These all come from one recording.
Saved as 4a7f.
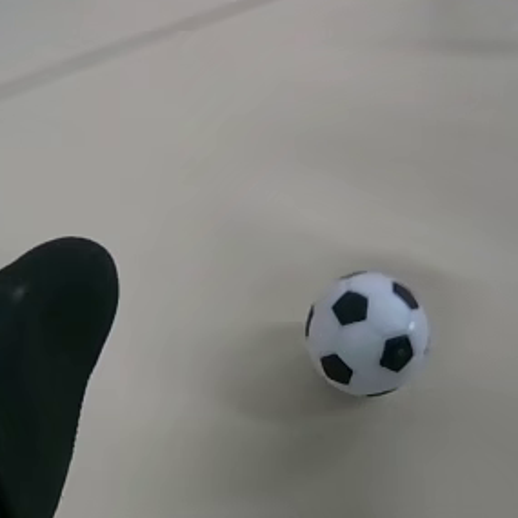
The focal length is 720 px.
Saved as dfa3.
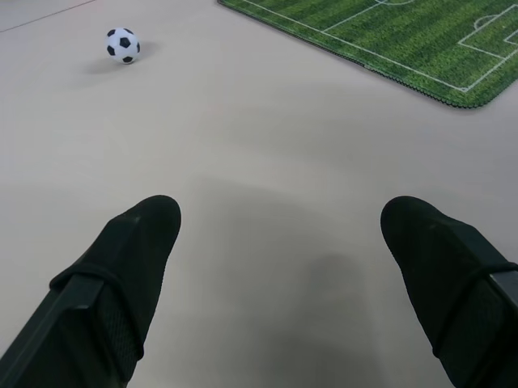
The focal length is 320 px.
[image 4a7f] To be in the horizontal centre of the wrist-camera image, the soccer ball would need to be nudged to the left.
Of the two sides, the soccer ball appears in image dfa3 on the left.
